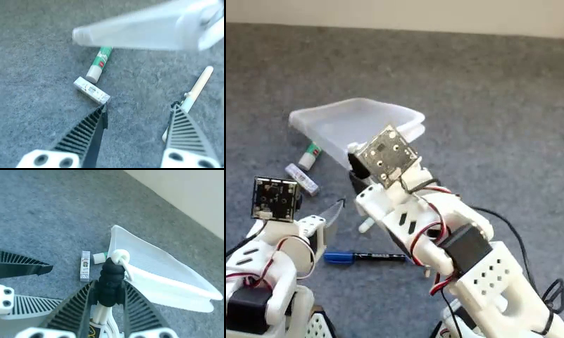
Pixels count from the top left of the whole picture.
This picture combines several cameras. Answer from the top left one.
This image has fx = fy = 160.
What depth does the camera see the green-and-white glue stick at pixel [99, 64] at, in cm? Digits only. Answer: 25.8
depth of the cream-coloured pen at pixel [196, 89]
(Unit: cm) Digits only. Answer: 23.9
How far away does the small white eraser at pixel [92, 90] sit from the point where this was shot, in cm? Digits only. Answer: 24.0
The point at [144, 68] — depth, in cm? Digits only. Answer: 26.7
